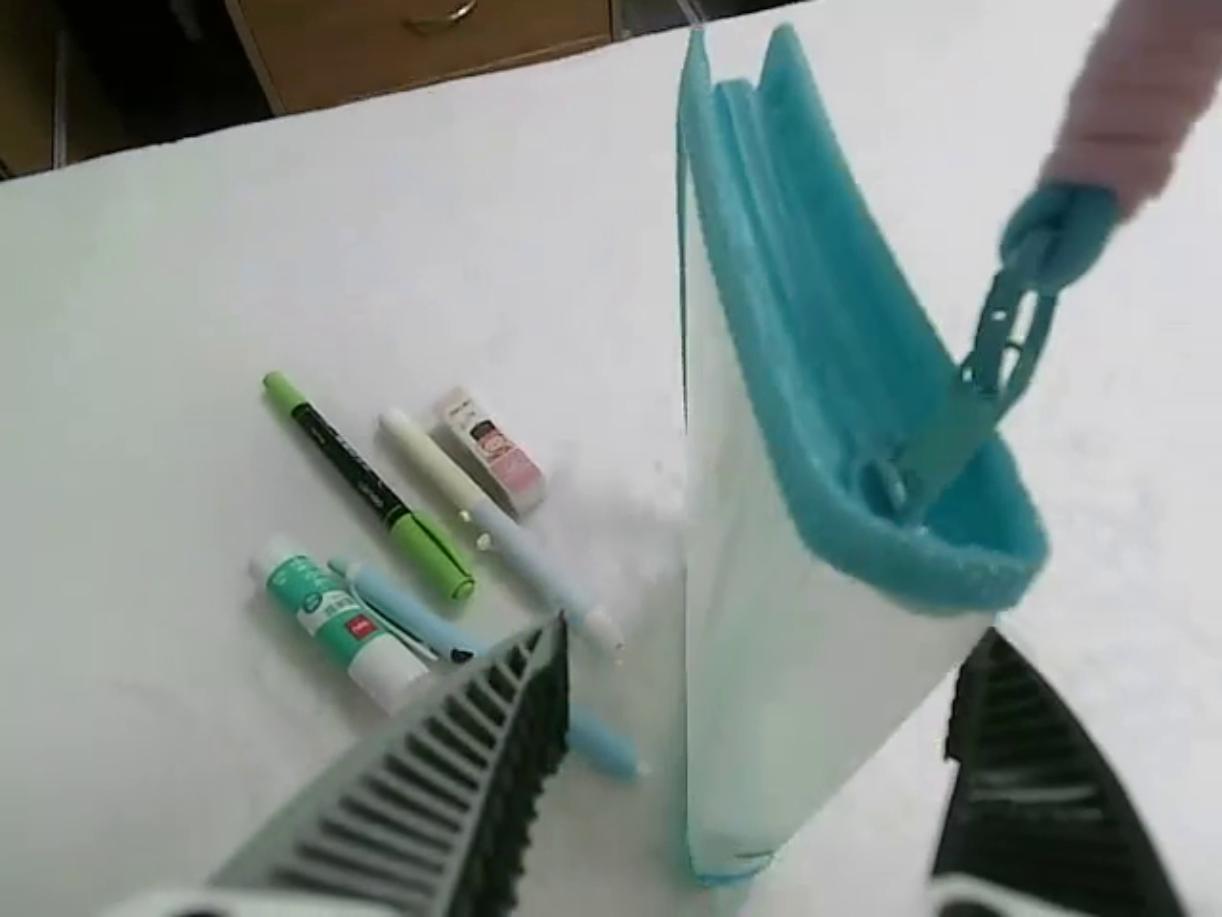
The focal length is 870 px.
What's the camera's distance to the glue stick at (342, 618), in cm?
28.1 cm
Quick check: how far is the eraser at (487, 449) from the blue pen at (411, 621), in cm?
6.6 cm
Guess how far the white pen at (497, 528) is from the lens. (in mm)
304 mm
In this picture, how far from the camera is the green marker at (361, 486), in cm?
31.2 cm
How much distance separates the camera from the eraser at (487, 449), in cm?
31.2 cm
